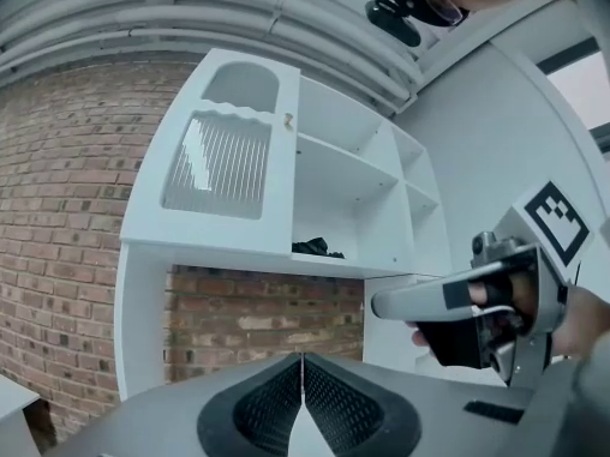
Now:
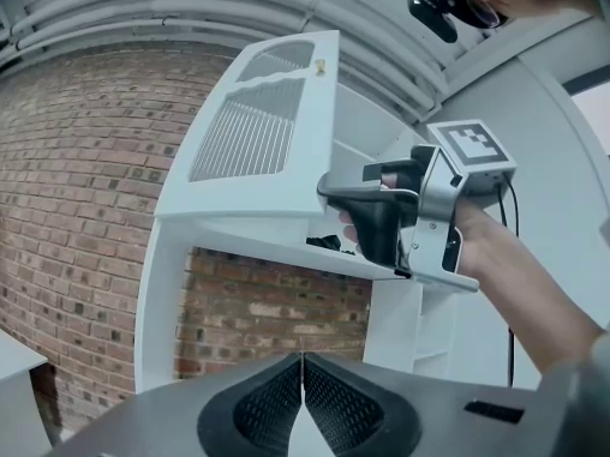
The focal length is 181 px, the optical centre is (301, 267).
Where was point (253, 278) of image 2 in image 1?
[240, 291]
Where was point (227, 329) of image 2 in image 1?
[218, 347]
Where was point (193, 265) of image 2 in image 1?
[174, 284]
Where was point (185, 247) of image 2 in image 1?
[163, 266]
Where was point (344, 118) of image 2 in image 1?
[319, 115]
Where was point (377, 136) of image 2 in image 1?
[355, 131]
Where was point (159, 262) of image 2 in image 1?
[132, 287]
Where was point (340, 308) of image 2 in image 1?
[333, 312]
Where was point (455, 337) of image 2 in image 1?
hidden
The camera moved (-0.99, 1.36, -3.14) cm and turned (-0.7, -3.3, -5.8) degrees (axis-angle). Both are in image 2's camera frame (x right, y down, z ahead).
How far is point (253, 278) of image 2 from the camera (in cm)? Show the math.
Same point in image 1: (240, 291)
Lens distortion: small
Corrected for the turn = (240, 291) rotated by (0.7, 3.3, 5.8) degrees = (250, 283)
Parallax in y = 283 - 278 = 5 px, too small to triangulate
Depth by eye ≈ 63.5 cm
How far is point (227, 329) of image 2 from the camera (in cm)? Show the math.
Same point in image 1: (218, 347)
Lens distortion: too large to triangulate
Depth by eye ≈ 59.0 cm
